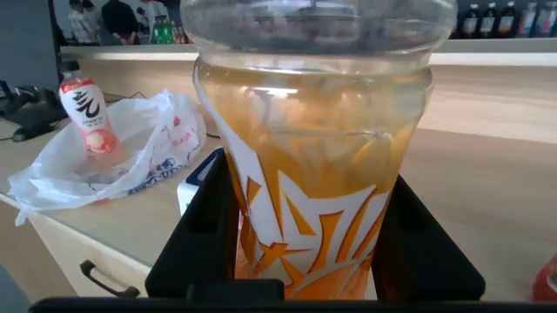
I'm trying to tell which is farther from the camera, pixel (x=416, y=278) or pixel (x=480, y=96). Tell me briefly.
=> Pixel (x=480, y=96) is the more distant one.
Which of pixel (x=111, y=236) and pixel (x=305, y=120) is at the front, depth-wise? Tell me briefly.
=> Pixel (x=305, y=120) is in front.
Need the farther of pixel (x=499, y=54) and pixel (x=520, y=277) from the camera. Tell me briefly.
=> Probably pixel (x=499, y=54).
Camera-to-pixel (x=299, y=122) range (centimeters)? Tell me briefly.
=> Pixel (x=299, y=122) sits about 6.9cm away.
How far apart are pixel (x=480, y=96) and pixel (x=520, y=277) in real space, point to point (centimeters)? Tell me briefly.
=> About 35.9cm apart.
